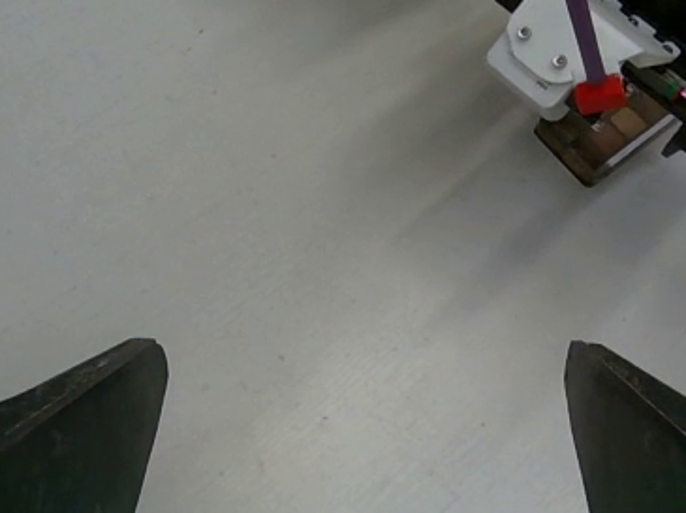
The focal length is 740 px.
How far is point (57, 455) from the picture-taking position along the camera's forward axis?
4.19 inches

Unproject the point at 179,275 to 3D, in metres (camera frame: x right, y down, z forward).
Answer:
(-0.087, 0.010, 0.399)

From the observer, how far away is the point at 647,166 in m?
0.45

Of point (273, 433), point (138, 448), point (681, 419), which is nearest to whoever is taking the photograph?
point (681, 419)

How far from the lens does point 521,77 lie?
0.31 metres

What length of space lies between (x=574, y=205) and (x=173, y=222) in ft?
0.76

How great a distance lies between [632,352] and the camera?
15.86 inches

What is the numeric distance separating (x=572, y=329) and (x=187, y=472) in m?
0.22

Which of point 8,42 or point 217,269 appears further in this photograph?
point 8,42

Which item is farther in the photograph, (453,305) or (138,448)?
(453,305)

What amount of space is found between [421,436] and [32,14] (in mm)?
339

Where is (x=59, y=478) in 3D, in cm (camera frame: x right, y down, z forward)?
(-4.1, 3.2, 10.7)

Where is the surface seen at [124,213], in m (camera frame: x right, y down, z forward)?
(-0.118, -0.023, 0.411)

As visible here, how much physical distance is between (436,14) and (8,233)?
0.29 meters

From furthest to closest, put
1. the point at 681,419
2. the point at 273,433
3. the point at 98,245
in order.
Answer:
1. the point at 98,245
2. the point at 273,433
3. the point at 681,419

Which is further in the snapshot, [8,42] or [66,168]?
[8,42]

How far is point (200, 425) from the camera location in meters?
0.37

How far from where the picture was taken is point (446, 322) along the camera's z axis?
401 mm

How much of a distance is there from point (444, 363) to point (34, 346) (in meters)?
0.21

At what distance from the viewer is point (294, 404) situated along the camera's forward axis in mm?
377

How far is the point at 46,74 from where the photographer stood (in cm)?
44.1

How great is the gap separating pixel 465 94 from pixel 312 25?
0.11 metres

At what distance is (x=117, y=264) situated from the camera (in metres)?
0.40
